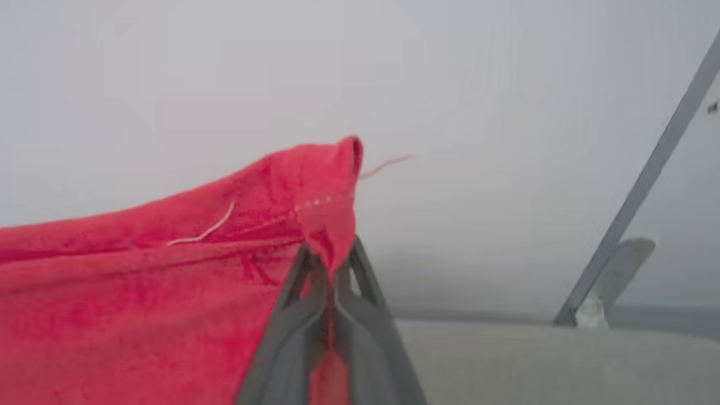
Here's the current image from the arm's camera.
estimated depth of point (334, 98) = 32.2 cm
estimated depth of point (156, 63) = 29.2 cm
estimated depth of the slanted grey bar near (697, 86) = 35.0 cm
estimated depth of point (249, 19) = 27.4 cm
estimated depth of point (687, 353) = 34.3 cm
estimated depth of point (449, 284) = 49.9 cm
